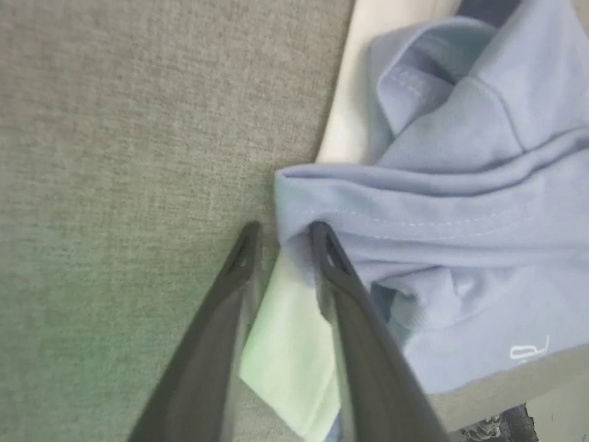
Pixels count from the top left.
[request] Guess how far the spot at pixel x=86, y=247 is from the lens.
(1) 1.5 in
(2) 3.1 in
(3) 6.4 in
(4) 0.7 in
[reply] 2
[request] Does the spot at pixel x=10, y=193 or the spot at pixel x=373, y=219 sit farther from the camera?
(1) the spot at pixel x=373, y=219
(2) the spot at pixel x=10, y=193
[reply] 1
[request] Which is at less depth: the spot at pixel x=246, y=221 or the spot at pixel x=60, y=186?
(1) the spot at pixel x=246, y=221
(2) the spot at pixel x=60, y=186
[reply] 2
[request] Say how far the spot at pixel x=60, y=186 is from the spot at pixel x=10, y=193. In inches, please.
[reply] 0.4 in
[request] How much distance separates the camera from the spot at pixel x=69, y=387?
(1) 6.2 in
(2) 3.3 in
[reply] 2
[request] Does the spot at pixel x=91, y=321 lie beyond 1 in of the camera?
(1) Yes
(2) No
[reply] 1
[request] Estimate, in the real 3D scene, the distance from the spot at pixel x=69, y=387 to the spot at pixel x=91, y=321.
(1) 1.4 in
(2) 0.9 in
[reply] 2
